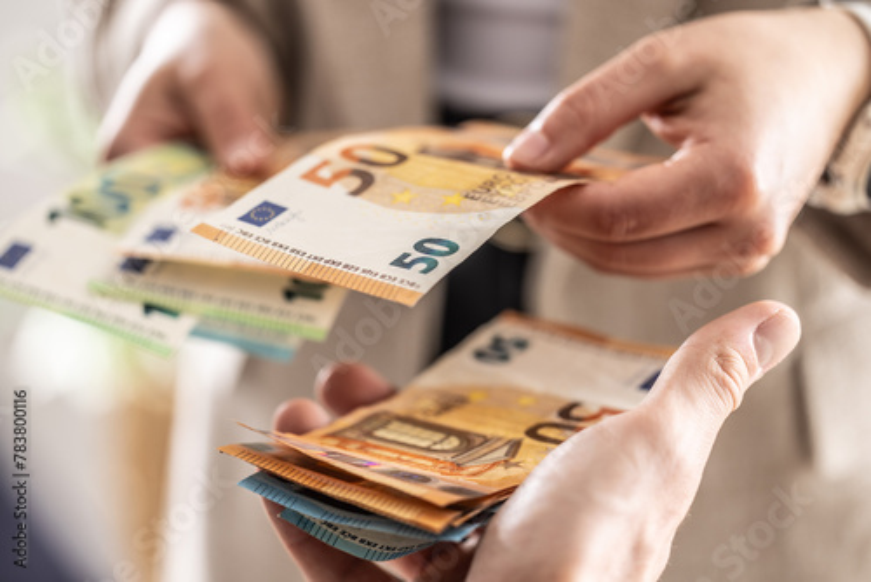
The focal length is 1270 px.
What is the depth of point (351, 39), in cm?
41.8
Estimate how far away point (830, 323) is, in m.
0.396
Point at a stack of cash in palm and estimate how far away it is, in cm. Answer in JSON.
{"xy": [448, 436], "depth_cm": 32.8}
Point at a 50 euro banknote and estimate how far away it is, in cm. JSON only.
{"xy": [389, 206], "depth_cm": 31.8}
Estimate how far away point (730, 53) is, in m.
0.325
